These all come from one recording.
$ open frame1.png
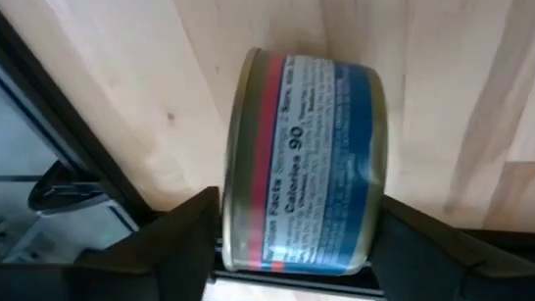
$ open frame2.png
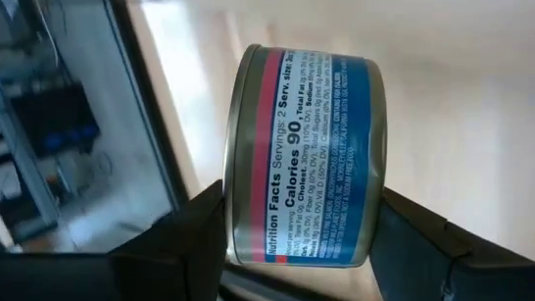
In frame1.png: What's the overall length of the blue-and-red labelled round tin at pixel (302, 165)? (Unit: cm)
6.6cm.

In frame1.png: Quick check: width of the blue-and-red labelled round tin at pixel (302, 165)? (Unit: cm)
4.2cm.

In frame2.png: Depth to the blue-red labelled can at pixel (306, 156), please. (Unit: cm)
9.0cm.

